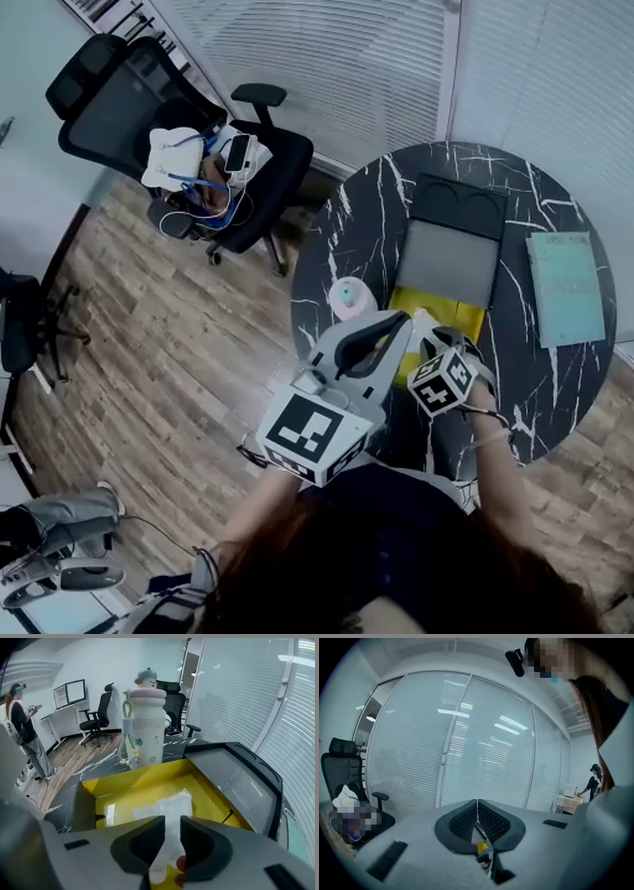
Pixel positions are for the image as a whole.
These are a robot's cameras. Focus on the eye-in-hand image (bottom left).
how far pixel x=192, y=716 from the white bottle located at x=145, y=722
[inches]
47 in
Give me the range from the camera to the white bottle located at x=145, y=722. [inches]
5 in
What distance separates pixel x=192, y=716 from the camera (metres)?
1.06 m
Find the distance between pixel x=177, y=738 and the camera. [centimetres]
38 cm
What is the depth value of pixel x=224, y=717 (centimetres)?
54 cm
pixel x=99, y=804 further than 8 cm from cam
Yes
